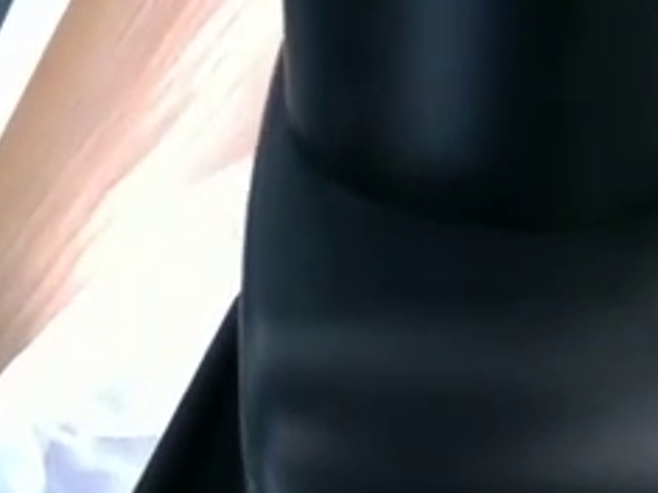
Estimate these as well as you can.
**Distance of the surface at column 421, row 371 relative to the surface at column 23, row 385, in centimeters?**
Close to 38.9 cm.

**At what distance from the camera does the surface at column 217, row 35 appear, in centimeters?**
51.4 cm, roughly.

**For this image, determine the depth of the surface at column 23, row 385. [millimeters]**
The camera is 415 mm from the surface at column 23, row 385.

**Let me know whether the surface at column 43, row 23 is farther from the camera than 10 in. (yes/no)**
yes

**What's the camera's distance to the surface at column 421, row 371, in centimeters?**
Depth: 5.6 cm.

